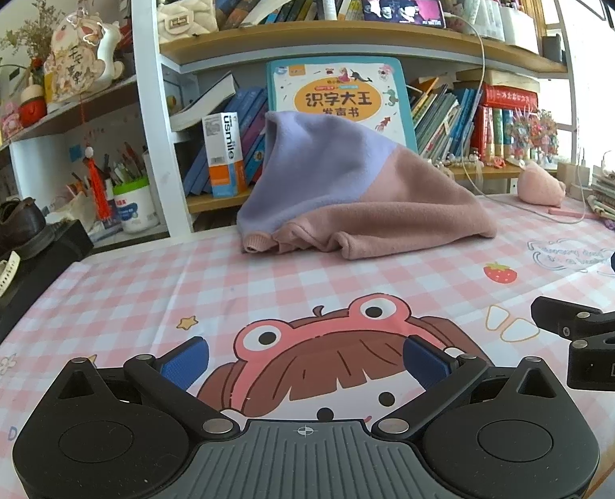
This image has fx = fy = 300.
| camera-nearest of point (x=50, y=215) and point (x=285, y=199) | point (x=285, y=199) |
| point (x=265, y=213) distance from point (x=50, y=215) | 0.530 metres |
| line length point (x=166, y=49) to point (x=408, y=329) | 0.524 metres |
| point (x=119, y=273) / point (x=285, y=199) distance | 0.260 metres |
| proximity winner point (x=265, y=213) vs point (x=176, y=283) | point (x=176, y=283) |
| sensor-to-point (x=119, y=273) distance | 0.367 metres |
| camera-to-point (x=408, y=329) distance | 0.209 metres |
